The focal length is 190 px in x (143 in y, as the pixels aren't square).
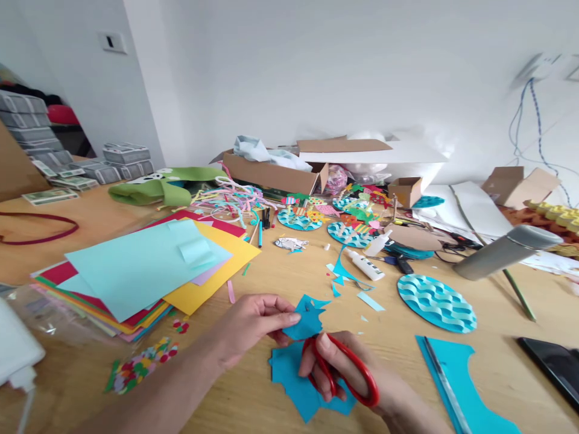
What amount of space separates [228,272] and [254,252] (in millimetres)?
86

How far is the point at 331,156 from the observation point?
0.684 meters

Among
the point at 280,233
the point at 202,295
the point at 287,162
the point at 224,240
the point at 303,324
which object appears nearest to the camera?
the point at 303,324

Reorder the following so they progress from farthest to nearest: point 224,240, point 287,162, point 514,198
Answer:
1. point 514,198
2. point 287,162
3. point 224,240

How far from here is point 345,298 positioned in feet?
1.250

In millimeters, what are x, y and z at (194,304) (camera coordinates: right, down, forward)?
(-160, 194, 309)

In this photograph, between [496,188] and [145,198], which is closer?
[145,198]

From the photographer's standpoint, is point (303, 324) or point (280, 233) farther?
point (280, 233)

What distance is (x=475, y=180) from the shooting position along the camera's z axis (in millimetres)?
1000

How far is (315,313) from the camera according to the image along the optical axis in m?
0.241

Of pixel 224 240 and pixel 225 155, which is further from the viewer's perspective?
pixel 225 155

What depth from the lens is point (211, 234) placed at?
0.445m

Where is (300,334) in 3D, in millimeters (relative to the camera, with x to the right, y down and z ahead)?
(12, 185, 226)

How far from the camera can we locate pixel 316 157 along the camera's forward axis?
2.197 ft

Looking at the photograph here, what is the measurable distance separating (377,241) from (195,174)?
584 mm

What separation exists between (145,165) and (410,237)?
95.7 centimetres

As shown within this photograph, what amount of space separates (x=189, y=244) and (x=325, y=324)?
335 mm

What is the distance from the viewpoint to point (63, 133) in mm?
1149

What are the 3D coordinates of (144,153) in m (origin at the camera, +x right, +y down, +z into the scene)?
(-0.536, -0.311, 0.668)

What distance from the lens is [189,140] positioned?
1176mm

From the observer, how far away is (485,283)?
507 mm

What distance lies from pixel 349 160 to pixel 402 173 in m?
0.382

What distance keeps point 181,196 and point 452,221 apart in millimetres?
945
